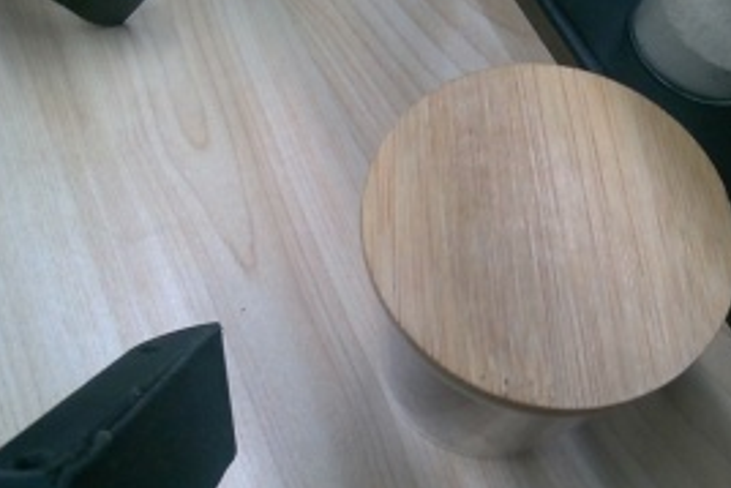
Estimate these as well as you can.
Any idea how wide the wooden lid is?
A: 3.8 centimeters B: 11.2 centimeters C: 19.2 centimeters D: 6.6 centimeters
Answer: D
